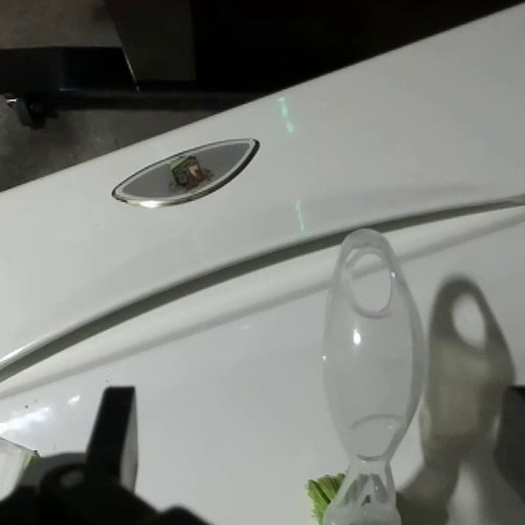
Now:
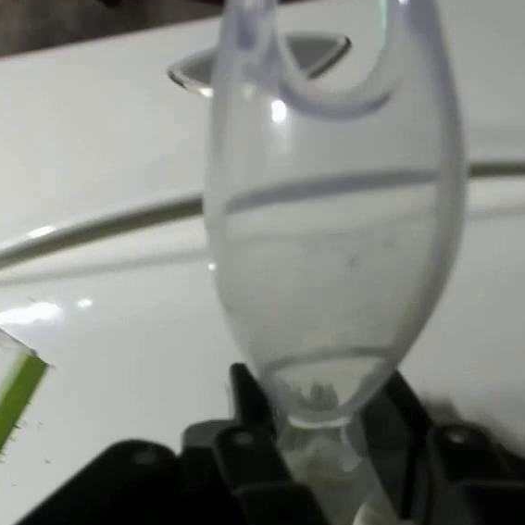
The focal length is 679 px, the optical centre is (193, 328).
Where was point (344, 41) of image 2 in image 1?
[254, 142]
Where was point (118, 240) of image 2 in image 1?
[94, 340]
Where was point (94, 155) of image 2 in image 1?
[59, 271]
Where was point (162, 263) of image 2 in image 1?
[136, 353]
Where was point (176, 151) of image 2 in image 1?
[130, 255]
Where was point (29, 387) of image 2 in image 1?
hidden
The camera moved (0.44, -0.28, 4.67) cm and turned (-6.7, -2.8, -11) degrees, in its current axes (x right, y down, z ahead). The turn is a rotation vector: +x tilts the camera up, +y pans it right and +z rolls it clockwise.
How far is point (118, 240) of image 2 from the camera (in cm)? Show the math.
Same point in image 1: (94, 340)
Lens distortion: small
Without the rotation = (94, 340) rotated by (6.7, 2.8, 11) degrees = (134, 245)
Shift in x = 134 - 118 = 16 px
Pixels from centre = 134 - 193 = -59 px
Depth = (focal length * move right - pixels from centre * move ahead) / shift = (679 * 0.44 - (-59) * 4.67) / 16 = (298.76 - (-275.53)) / 16 = 574.29 / 16 = 35.9 cm
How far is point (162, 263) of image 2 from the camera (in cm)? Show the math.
Same point in image 1: (136, 353)
Lens distortion: small
Without the rotation = (136, 353) rotated by (6.7, 2.8, 11) degrees = (173, 266)
Shift in x = 173 - 162 = 11 px
Pixels from centre = 173 - 193 = -20 px
Depth = (focal length * move right - pixels from centre * move ahead) / shift = (679 * 0.44 - (-20) * 4.67) / 11 = (298.76 - (-93.4)) / 11 = 392.16 / 11 = 35.7 cm
